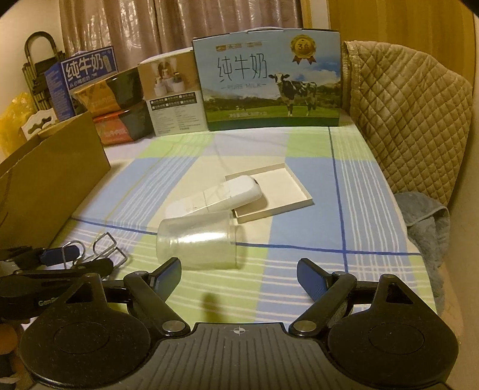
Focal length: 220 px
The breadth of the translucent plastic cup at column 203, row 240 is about 52 millimeters.
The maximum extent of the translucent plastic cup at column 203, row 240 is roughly 74 millimeters.
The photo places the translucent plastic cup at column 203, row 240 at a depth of 195 millimeters.
